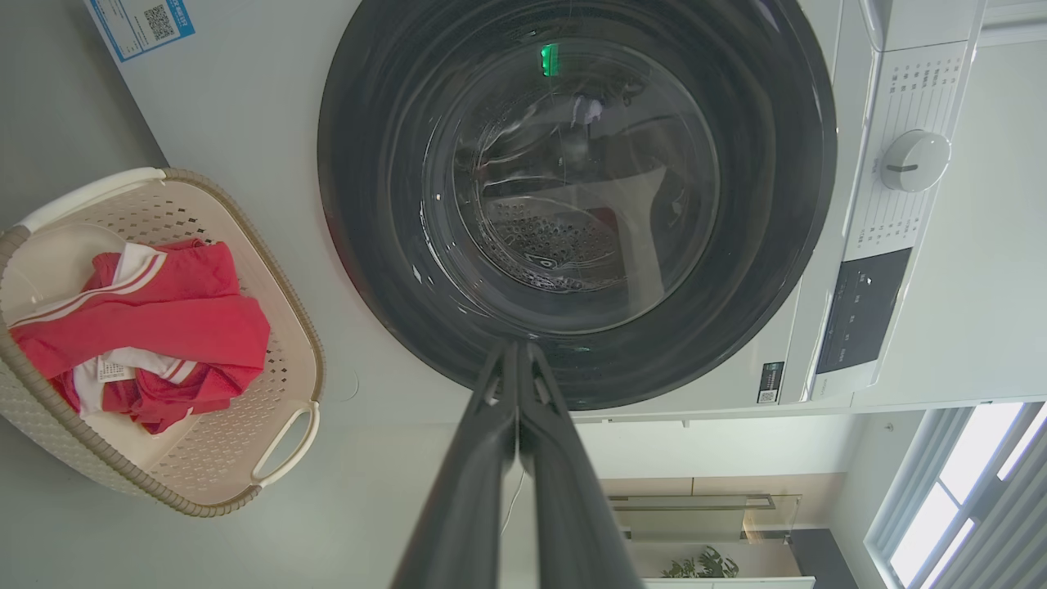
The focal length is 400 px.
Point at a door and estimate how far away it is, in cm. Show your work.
Location: (367, 205)
Edge pixels: (323, 205), (828, 205)
Size in pixels = 828 - 323 = 505 px
True size ≈ 44.1 cm
Depth = focal length · true size / size in pixels = 400 · 44.1 / 505 = 34.9 cm
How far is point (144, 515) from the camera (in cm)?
39.3
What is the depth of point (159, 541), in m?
0.404
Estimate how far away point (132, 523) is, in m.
0.380
